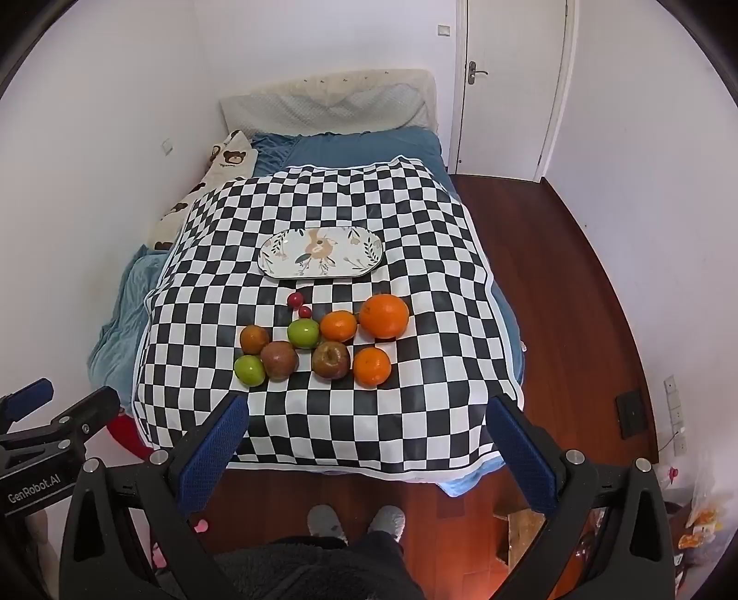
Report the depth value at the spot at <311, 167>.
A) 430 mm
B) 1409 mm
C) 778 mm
C
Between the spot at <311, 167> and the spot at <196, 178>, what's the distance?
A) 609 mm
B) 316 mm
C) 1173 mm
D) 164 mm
C
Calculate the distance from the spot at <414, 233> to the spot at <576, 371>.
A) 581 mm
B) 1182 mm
B
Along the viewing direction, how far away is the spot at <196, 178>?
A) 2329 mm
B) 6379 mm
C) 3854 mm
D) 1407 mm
D
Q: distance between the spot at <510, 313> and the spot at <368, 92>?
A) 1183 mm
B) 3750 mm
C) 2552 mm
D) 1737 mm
D
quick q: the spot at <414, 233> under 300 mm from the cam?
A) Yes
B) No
B
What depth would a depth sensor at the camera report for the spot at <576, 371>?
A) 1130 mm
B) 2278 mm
A
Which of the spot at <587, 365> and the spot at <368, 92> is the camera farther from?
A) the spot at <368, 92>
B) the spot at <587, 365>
A
